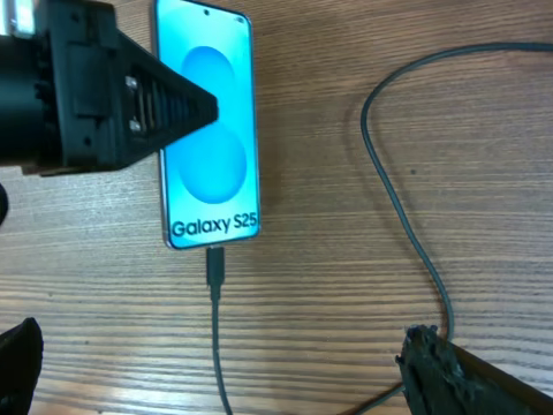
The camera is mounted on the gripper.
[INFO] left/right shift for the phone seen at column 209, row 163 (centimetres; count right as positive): -0.9
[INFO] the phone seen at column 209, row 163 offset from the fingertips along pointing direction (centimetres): 14.9
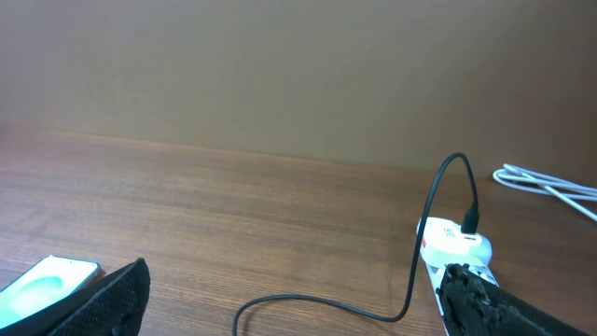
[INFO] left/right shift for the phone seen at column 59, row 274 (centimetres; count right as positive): -25.0
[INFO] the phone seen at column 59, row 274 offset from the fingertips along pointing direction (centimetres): 16.6
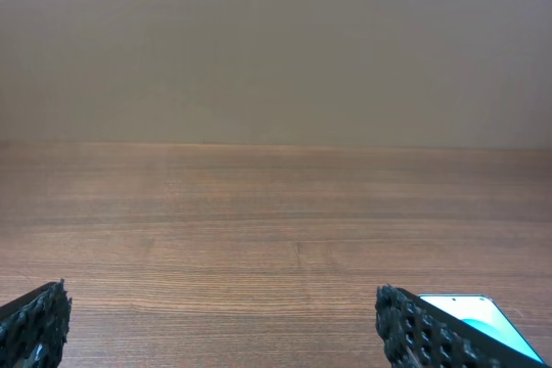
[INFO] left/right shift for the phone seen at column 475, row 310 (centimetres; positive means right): +22.0
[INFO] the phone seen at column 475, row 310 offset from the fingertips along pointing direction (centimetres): 14.3
